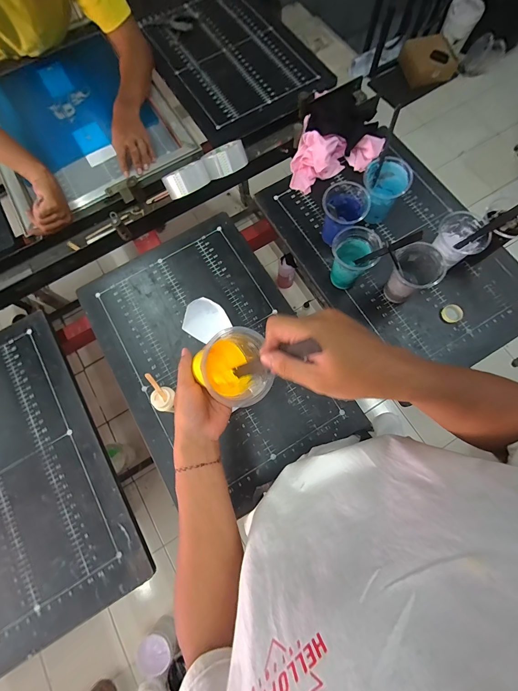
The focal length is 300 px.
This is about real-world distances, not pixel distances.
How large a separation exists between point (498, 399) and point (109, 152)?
97.1 cm

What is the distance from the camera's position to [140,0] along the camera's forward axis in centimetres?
163.7

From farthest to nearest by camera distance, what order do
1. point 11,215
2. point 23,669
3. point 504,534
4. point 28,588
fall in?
point 23,669 → point 11,215 → point 28,588 → point 504,534

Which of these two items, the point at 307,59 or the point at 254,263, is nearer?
the point at 254,263

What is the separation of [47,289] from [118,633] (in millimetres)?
1479

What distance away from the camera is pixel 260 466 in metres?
0.56

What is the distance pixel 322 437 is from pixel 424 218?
0.55 meters

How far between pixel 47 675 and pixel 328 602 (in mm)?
1674

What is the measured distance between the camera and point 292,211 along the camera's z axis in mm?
709

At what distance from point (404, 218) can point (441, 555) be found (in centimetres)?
73.0

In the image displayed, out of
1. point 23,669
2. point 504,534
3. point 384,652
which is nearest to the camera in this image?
point 384,652

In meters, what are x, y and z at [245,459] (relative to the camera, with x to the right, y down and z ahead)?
(-0.026, 0.219, 0.568)

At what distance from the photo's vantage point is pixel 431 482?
0.28 m

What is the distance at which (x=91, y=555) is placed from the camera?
21.27 inches

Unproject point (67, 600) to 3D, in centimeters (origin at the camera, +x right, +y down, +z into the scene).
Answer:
(-33.8, 44.9, 52.4)

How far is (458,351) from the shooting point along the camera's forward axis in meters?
0.59

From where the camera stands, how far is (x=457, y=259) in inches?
21.79

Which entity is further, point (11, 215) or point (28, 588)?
point (11, 215)

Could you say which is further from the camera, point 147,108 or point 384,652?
point 147,108

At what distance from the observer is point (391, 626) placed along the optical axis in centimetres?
19.0

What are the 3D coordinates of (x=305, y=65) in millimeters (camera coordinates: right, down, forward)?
(131, -784, 831)

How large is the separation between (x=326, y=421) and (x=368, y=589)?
363 mm

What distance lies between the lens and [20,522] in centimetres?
55.4
